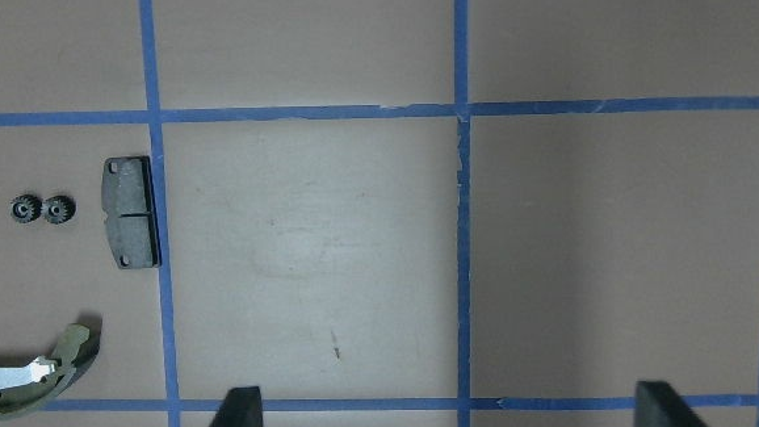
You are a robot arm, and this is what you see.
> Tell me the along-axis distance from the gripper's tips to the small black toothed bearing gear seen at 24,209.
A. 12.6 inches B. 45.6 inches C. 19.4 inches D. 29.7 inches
A.
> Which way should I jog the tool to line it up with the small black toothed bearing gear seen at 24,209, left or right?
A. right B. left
B.
